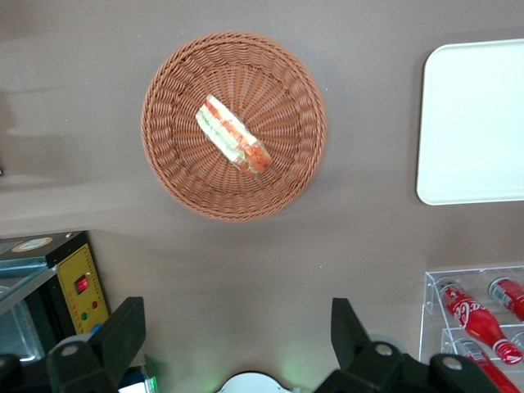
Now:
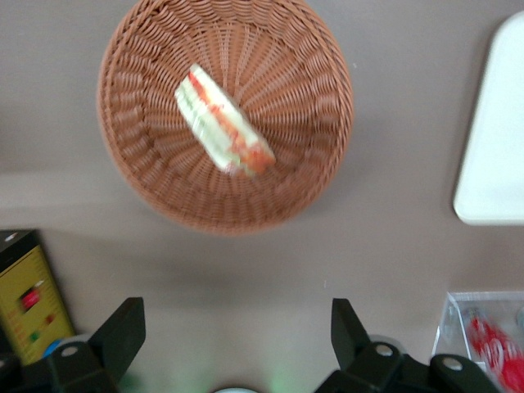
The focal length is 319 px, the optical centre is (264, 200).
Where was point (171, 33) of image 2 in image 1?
[192, 75]
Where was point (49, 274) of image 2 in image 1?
[94, 269]
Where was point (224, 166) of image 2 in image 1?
[233, 160]
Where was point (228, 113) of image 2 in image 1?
[235, 124]
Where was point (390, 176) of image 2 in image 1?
[364, 171]
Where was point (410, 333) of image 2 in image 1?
[399, 310]
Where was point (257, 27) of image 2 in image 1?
[253, 66]
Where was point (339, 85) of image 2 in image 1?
[314, 103]
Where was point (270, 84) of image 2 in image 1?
[265, 106]
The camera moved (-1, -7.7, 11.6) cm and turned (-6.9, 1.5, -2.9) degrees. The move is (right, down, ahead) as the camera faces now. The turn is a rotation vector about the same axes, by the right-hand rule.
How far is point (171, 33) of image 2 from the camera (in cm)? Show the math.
Same point in image 1: (192, 75)
Lens distortion: small
With the camera's turn undone = (192, 75) rotated by (6.9, -1.5, 2.9) degrees = (187, 23)
Disparity in x = 187 - 171 = 16 px
Pixels from centre = 187 - 264 = -77 px
Depth = (focal length * move right - pixels from centre * move ahead) / disparity = (319 * (-1) - (-77) * 11.6) / 16 = (-319 - (-893.2)) / 16 = 574.2 / 16 = 35.9 cm
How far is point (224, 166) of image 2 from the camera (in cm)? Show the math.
Same point in image 1: (233, 160)
Lens distortion: small
With the camera's turn undone = (233, 160) rotated by (6.9, -1.5, 2.9) degrees = (227, 118)
Disparity in y = 118 - 166 = -48 px
Pixels from centre = 118 - 200 = -82 px
Depth = (focal length * move down - pixels from centre * move ahead) / disparity = (319 * (-7.7) - (-82) * 11.6) / (-48) = (-2456.3 - (-951.2)) / (-48) = -1505.1 / (-48) = 31.4 cm
